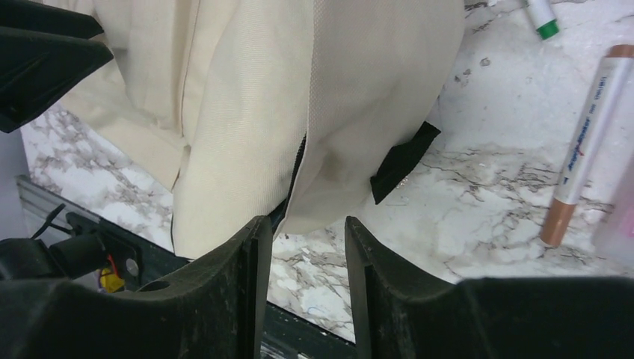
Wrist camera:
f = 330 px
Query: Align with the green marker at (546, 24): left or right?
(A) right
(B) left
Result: A
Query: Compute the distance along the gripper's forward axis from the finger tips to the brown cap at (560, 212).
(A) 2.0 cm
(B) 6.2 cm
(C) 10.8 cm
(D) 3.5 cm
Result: D
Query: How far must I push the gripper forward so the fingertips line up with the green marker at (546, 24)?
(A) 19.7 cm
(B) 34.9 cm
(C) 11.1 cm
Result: C
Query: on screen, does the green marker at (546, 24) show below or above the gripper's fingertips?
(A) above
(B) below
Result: A
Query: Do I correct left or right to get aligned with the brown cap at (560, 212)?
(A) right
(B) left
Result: A
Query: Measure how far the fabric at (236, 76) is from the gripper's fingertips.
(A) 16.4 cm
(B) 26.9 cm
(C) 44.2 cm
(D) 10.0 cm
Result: D
